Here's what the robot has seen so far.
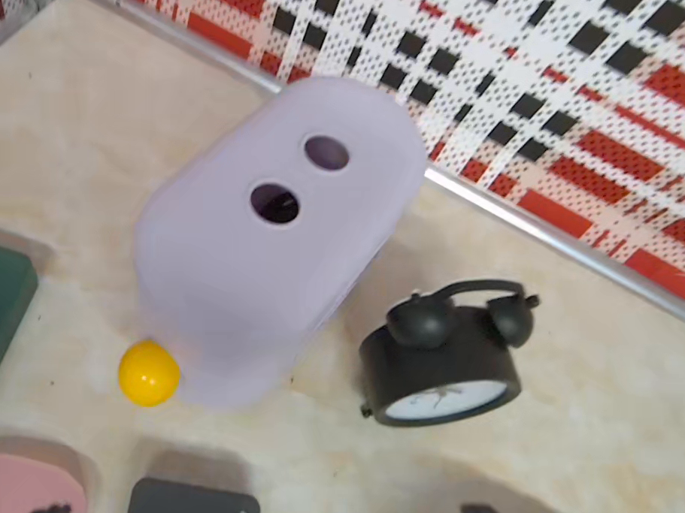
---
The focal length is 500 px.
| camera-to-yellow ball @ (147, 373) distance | 23 centimetres |
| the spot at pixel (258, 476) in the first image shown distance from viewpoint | 30 centimetres |
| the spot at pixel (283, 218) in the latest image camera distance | 26 centimetres |
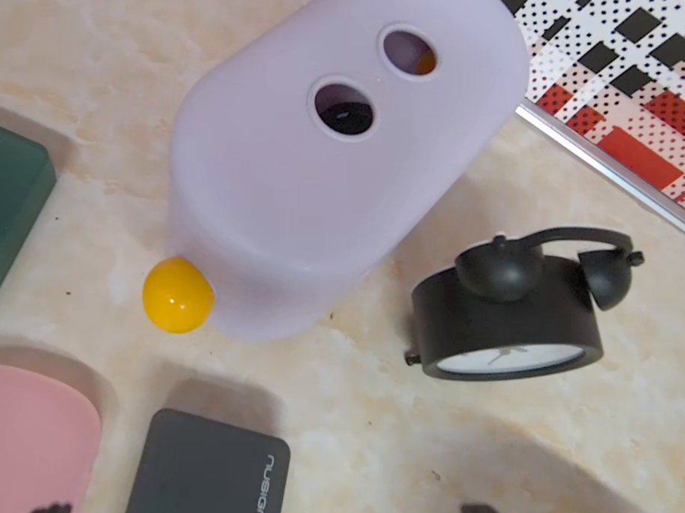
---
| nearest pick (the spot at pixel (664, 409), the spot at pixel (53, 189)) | The spot at pixel (53, 189) |
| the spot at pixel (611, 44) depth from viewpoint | 41 centimetres |
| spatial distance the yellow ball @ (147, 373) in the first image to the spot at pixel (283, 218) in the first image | 10 centimetres |
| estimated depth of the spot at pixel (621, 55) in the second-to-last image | 41 centimetres |
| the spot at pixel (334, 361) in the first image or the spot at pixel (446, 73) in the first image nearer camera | The spot at pixel (334, 361) in the first image |
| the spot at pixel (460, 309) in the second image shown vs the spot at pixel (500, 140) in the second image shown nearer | The spot at pixel (460, 309) in the second image shown |
